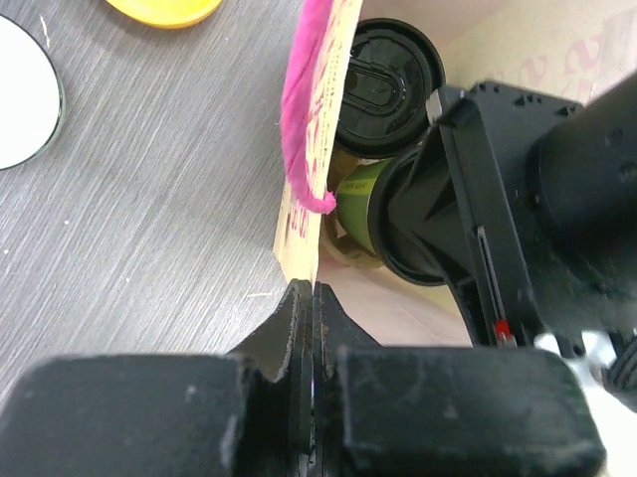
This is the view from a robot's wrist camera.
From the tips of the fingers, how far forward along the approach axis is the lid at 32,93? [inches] Approximately 7.2 in
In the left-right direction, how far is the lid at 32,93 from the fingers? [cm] 20.4 cm left
